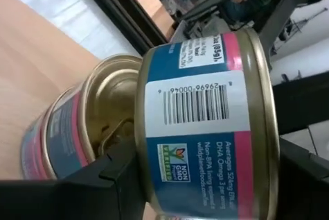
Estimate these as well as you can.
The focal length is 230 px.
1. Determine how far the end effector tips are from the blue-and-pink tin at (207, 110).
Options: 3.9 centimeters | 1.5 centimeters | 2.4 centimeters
3.9 centimeters
